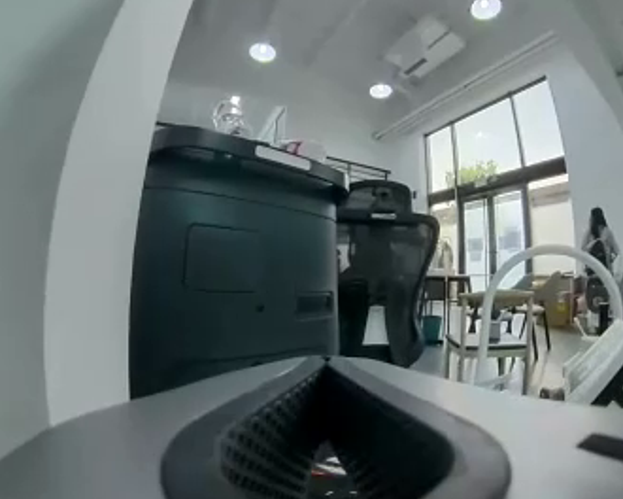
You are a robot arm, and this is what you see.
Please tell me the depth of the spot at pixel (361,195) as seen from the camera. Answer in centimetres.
107.3

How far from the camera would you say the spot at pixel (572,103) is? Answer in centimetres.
311.7

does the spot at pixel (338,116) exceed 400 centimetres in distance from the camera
Yes.

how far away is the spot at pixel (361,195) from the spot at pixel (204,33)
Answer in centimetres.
560.0

